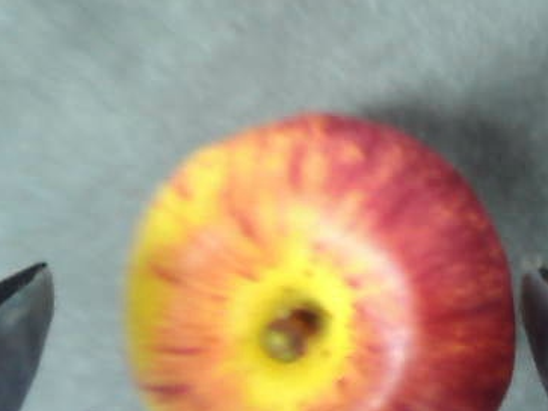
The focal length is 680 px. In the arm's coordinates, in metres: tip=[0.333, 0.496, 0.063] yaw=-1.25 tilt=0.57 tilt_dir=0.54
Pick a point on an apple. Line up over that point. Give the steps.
Apple: at (319, 304)
Where the gripper would land: (295, 282)
Error right in the picture ~ 0.009 m
Error up in the picture ~ -0.003 m
Picture right, in the arm's axes = (cos(yaw), sin(yaw)) = (cos(-1.25), sin(-1.25)) = (0.315, -0.949)
Picture up, in the arm's axes = (-sin(yaw), cos(yaw)) = (0.949, 0.315)
Move = error right * picture right + error up * picture up = 0.009 * (0.315, -0.949) + (-0.003) * (0.949, 0.315) = (0.000, -0.009) m
New position = tip + move = (0.333, 0.496) + (0.000, -0.009) = (0.333, 0.487) m
Length of the move = sqrt(0.000**2 + (-0.009)**2) = 0.009 m
Lined up to begin with (within 0.02 m)? 0.009 < 0.02, so yes
